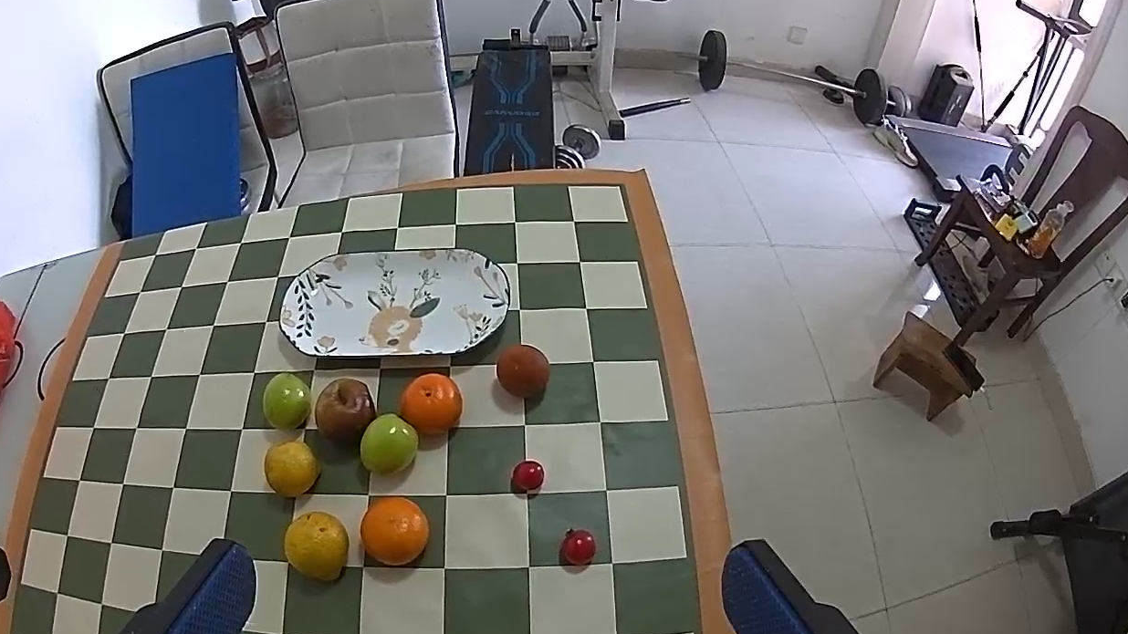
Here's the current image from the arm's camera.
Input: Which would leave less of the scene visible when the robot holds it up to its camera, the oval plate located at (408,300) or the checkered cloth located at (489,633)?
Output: The checkered cloth
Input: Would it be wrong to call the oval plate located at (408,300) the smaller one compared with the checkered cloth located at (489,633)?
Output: No
